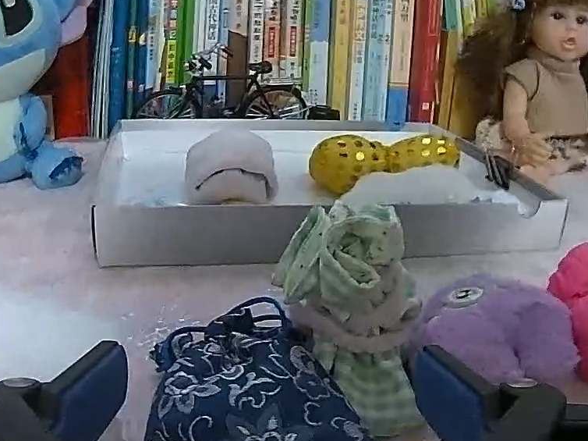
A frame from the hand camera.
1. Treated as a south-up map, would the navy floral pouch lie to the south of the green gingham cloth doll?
No.
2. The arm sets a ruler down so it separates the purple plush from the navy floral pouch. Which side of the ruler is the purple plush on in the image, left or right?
Right.
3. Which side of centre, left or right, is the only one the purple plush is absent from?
Left.
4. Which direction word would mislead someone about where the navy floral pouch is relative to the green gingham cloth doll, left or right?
Right.
